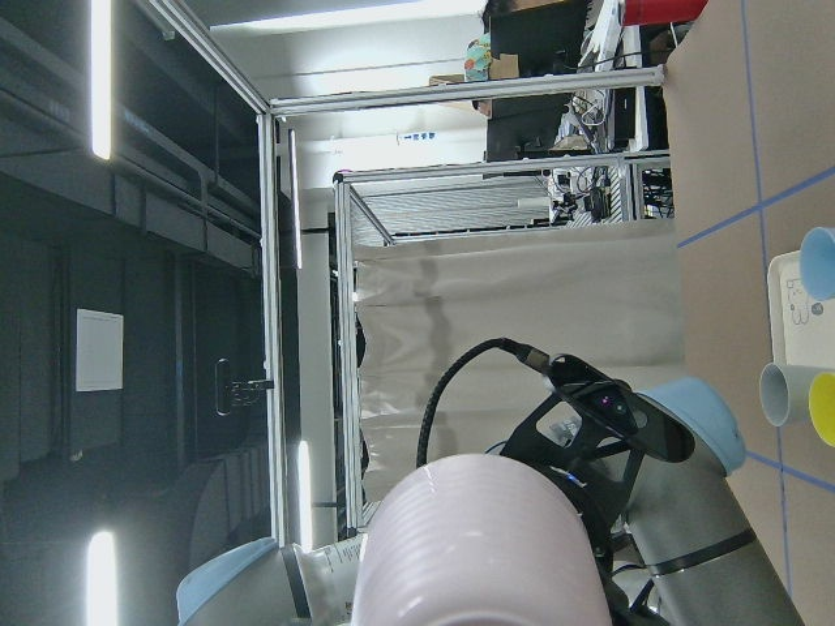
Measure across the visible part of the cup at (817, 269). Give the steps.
Physical size ~ 7.6 cm
Edges: (817, 227), (817, 299)
Size in pixels = 299 - 227 = 72 px
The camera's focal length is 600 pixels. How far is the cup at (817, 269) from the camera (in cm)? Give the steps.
Distance = focal length * physical size / size in pixels = 600 * 7.6 / 72 = 63.3 cm
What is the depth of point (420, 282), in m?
1.980
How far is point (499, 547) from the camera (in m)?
0.213
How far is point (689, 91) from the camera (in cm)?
120.2
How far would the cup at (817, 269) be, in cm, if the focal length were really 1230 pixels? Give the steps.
Distance = focal length * physical size / size in pixels = 1230 * 7.6 / 72 = 129.8 cm
